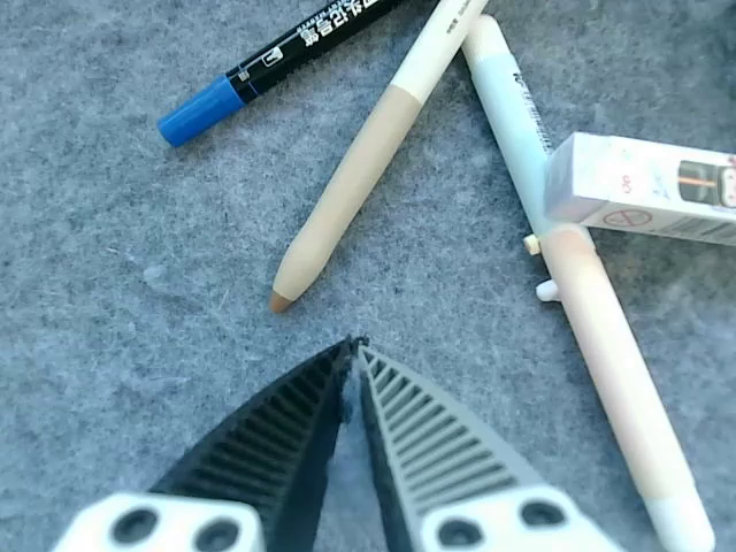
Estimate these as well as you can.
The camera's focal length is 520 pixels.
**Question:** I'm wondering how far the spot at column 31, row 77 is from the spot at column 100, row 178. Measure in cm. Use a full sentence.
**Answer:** The 3D distance between the spot at column 100, row 178 and the spot at column 31, row 77 comes to 4.2 centimeters.

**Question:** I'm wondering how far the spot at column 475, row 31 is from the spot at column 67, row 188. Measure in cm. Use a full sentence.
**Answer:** The 3D distance between the spot at column 67, row 188 and the spot at column 475, row 31 comes to 13.0 centimeters.

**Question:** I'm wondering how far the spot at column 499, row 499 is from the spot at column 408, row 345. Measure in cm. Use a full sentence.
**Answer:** The 3D distance between the spot at column 408, row 345 and the spot at column 499, row 499 comes to 6.4 centimeters.

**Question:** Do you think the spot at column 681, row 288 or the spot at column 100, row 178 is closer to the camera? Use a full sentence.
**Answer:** Between the spot at column 681, row 288 and the spot at column 100, row 178, the lens is nearest to the spot at column 681, row 288.

